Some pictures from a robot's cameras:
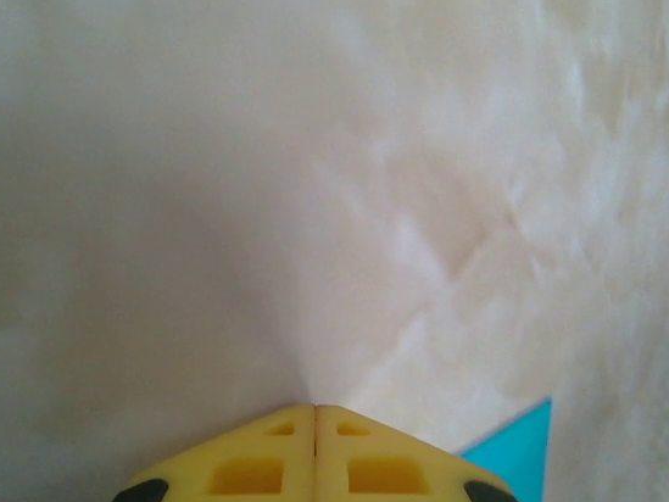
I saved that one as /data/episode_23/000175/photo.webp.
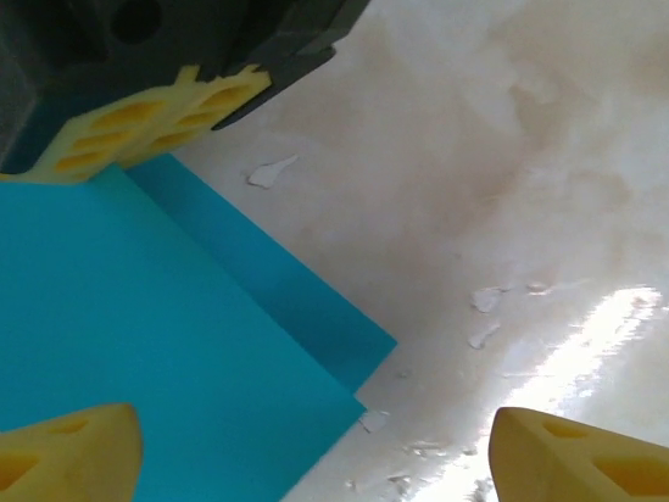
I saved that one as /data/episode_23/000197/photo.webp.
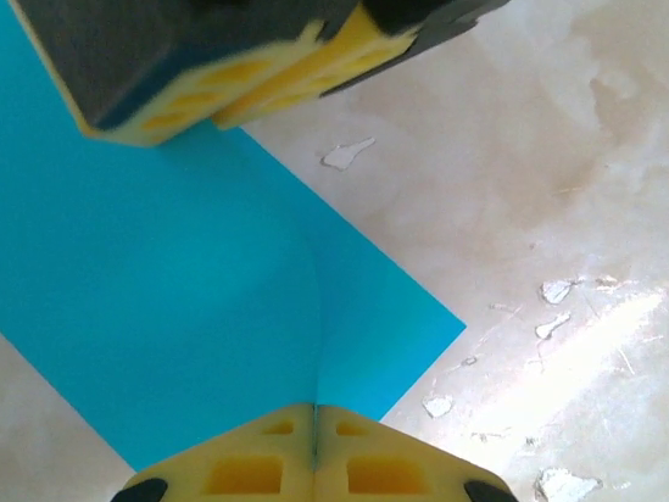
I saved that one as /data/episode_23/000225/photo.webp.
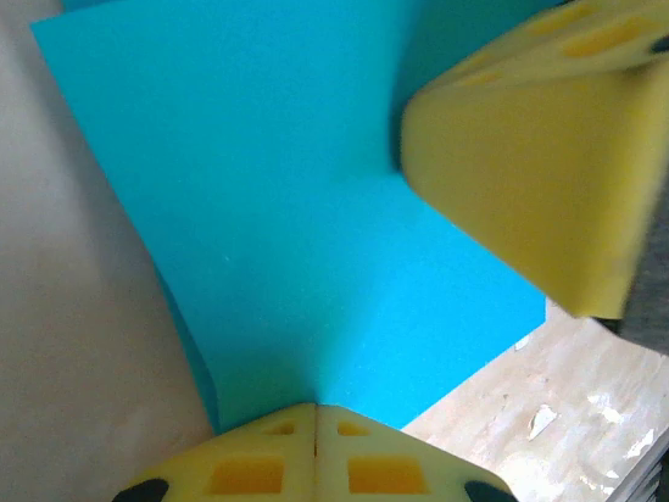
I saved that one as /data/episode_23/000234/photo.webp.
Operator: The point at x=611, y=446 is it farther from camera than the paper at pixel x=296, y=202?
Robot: Yes.
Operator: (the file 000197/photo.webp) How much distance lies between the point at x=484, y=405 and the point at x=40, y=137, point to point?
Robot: That's roughly 12.6cm.
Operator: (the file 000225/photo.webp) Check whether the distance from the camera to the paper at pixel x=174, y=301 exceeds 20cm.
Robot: No.
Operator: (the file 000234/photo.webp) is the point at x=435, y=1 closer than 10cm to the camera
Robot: Yes.
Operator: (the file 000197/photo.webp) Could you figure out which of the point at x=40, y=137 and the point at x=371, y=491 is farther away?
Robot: That would be the point at x=371, y=491.
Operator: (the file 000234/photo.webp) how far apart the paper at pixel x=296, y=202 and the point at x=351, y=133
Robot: Estimated: 1.4cm.
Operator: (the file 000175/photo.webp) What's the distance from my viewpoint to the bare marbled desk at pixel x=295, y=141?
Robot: Roughly 8.5cm from the viewpoint.
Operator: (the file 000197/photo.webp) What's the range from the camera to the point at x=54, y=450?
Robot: 7.0cm, roughly.
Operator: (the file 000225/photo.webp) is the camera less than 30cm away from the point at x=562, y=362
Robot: Yes.
